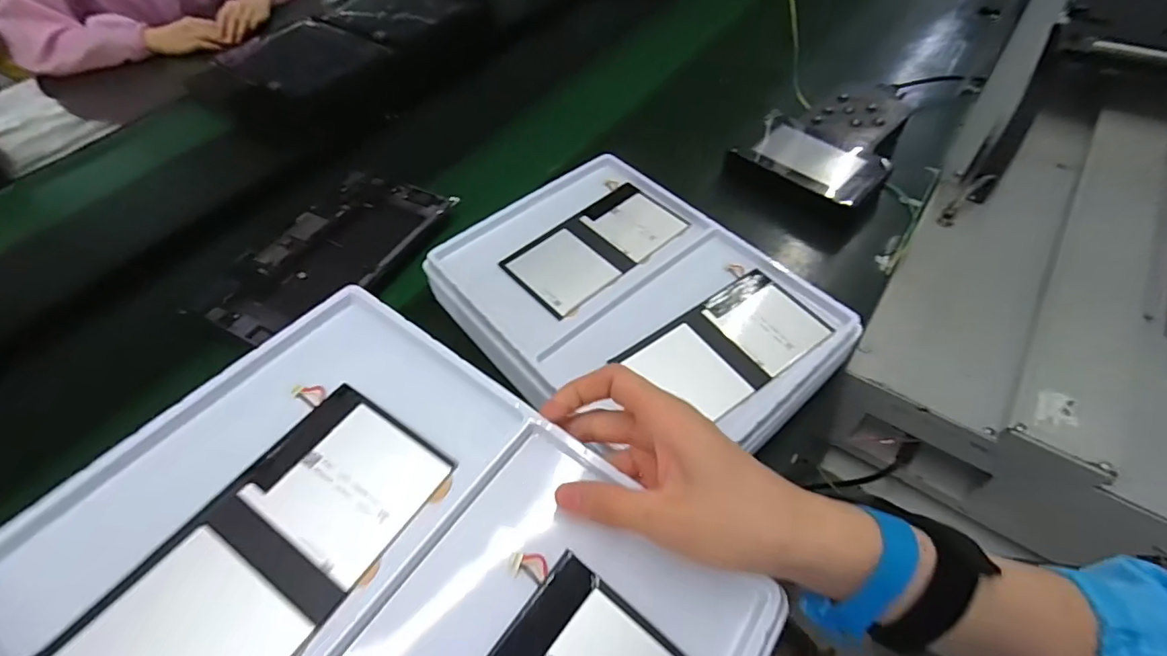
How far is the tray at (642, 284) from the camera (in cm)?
47.9
